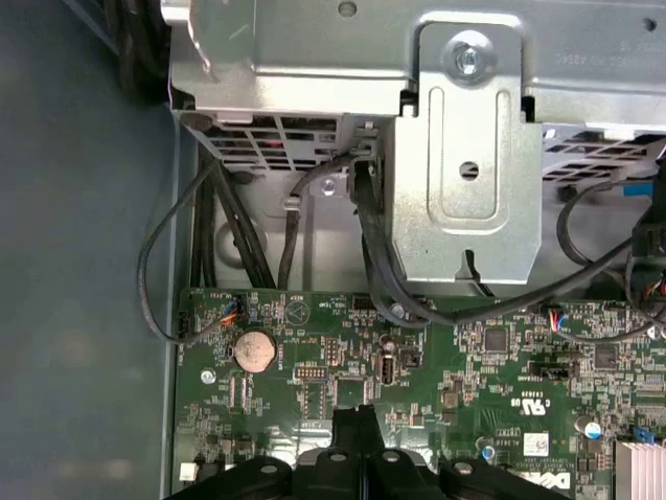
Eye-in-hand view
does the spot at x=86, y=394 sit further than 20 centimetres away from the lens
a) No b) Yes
a
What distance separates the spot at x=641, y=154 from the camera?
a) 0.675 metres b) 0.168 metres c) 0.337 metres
b
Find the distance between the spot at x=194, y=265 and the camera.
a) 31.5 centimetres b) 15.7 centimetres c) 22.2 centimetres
c
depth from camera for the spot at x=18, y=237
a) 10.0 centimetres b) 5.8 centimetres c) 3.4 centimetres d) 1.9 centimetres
a
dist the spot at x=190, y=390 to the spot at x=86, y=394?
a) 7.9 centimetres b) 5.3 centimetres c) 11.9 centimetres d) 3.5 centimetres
a
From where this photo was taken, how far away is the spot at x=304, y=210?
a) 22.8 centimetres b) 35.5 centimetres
a
